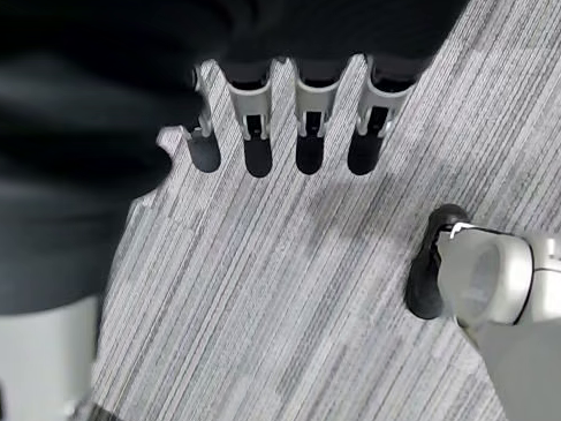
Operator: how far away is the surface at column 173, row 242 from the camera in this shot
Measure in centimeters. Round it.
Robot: 61 centimeters.
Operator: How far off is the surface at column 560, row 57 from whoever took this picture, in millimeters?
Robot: 545 millimeters.
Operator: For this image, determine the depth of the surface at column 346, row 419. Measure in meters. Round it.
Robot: 0.57 meters.
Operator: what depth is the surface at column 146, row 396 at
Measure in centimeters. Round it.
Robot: 61 centimeters.
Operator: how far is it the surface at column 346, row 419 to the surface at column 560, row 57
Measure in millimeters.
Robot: 622 millimeters.
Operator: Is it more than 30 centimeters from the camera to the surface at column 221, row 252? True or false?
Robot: True.
